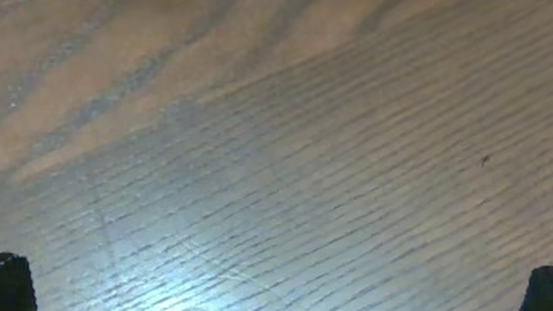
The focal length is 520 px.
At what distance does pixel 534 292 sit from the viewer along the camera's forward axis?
98 mm

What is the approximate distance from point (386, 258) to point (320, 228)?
0.030 meters

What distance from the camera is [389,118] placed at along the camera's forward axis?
8.00 inches

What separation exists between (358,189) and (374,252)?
2.7cm

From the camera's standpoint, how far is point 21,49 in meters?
0.191

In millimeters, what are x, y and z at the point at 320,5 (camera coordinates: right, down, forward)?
(16, -57, 194)

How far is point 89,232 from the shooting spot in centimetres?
20.6

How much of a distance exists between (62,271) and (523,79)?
19.6 cm

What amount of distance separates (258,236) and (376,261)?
48 millimetres

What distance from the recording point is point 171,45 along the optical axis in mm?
194

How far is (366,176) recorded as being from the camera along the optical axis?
20.7cm

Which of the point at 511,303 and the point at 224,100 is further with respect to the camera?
the point at 511,303

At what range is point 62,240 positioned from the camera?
0.206 m

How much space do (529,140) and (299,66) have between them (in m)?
0.097

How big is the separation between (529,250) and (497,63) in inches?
3.06

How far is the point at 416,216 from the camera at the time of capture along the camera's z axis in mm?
211

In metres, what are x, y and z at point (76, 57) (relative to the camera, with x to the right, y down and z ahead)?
(-0.075, -0.037, 0.193)

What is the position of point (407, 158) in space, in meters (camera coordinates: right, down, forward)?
(0.051, 0.001, 0.207)

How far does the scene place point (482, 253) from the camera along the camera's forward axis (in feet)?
0.708
